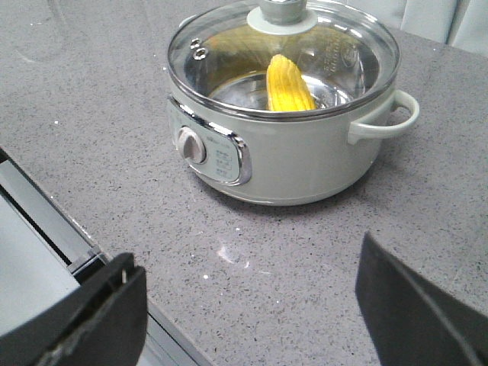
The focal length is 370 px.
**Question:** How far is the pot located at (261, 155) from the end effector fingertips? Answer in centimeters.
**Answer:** around 23.3 cm

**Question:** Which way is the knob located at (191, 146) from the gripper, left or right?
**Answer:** left

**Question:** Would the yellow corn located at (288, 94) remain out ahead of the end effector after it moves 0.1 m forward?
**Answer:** yes

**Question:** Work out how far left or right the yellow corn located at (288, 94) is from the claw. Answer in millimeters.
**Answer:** 46 mm right

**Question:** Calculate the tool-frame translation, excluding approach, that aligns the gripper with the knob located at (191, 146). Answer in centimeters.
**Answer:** 5.5 cm left, 3.4 cm down

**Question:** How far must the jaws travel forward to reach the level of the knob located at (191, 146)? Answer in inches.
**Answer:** around 10.3 in

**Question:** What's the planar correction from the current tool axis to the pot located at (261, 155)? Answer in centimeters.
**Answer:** 1.4 cm right, 3.4 cm down

